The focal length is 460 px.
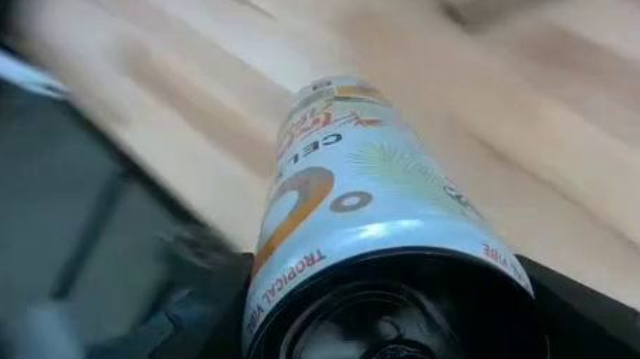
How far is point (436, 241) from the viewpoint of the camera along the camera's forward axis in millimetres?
73

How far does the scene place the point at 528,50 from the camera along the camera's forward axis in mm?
296

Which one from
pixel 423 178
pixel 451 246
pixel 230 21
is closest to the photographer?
pixel 451 246

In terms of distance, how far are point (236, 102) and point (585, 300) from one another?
373 millimetres

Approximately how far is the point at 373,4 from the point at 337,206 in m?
0.307

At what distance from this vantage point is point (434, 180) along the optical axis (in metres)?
0.096

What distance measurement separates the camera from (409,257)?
7.2 centimetres

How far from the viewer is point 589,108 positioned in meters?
0.275

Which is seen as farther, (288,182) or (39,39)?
(39,39)

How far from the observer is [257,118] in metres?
0.405

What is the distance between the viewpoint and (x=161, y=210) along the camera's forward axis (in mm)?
458

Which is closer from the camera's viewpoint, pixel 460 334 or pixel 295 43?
pixel 460 334

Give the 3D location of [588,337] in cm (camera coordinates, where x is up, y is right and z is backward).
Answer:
(-2.5, 4.3, -6.9)

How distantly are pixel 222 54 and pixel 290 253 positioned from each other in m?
0.382

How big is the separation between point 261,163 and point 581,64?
0.251 metres

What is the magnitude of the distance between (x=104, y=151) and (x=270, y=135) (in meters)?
0.219

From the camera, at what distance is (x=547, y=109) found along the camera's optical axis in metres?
0.288

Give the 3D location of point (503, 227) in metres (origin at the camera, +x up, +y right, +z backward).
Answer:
(-0.032, 0.122, -0.296)

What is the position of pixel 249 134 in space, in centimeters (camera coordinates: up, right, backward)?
(3.9, -6.1, -40.9)

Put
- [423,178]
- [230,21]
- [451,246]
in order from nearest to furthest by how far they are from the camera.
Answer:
1. [451,246]
2. [423,178]
3. [230,21]

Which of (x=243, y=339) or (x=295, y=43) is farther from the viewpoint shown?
(x=295, y=43)

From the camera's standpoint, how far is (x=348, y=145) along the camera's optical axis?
0.361ft

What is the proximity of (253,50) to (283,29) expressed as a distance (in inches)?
1.34
